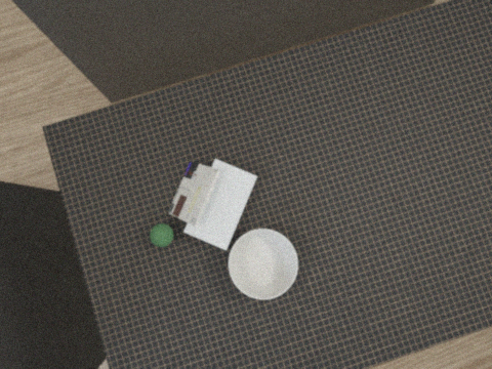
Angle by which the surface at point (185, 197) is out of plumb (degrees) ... 47 deg
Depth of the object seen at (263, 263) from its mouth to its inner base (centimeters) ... 4.2 cm
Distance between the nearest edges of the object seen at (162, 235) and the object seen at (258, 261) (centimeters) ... 10.2 cm
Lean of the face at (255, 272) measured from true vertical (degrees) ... 90 deg
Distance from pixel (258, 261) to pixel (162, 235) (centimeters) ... 17.3 cm
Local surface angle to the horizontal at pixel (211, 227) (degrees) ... 0 deg
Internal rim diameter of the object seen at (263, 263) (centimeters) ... 10.9 cm
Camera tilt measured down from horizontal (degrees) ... 84 deg
